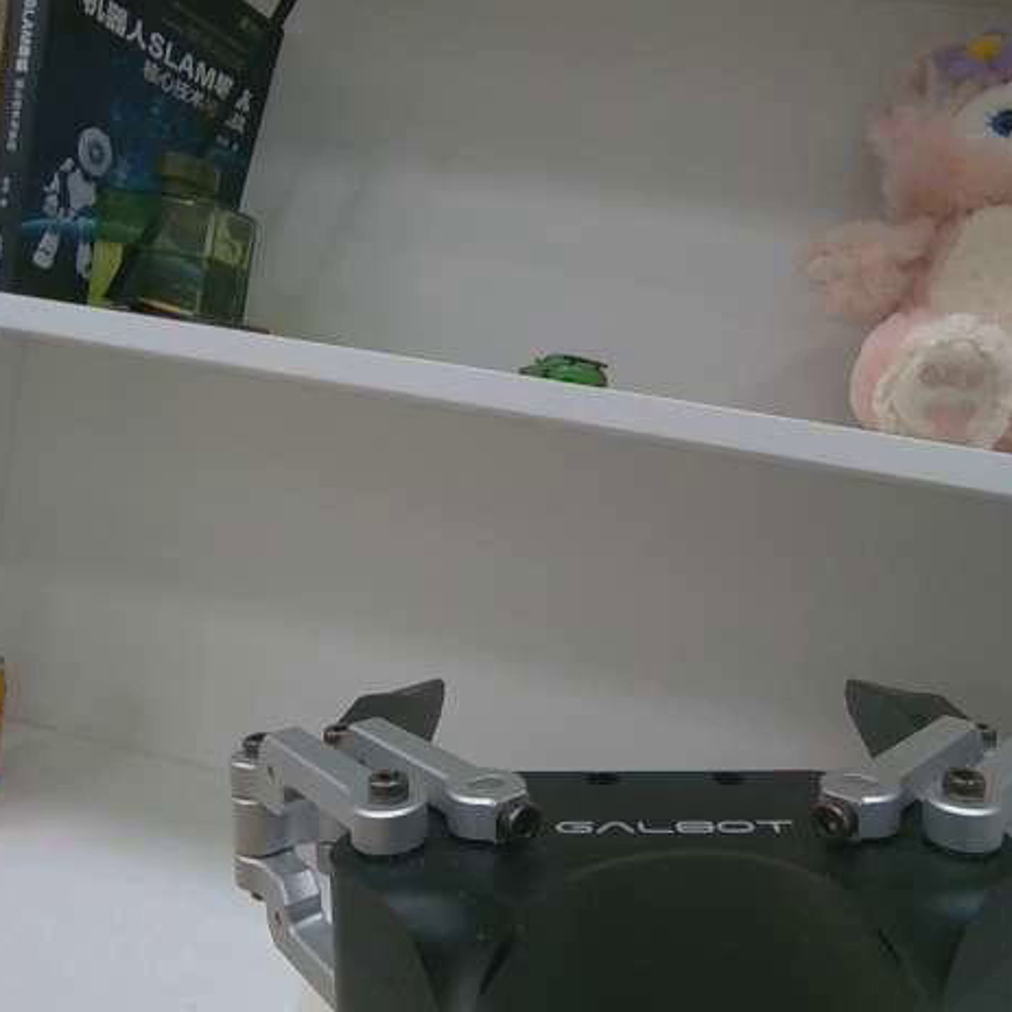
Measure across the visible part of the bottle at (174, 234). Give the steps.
True size: about 10.0 cm
Endpoints: (96, 222), (252, 246)
Size in the image = sqrt((252 - 96)^2 + (246 - 222)^2) = 158 px
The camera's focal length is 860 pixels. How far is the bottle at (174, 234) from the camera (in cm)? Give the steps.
Distance = focal length * true size / size in the image = 860 * 10.0 / 158 = 54.4 cm
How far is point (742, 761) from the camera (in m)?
0.642
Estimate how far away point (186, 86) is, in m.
0.614
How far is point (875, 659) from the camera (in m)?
0.626
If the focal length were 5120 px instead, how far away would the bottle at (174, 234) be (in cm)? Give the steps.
Distance = focal length * true size / size in the image = 5120 * 10.0 / 158 = 324.1 cm
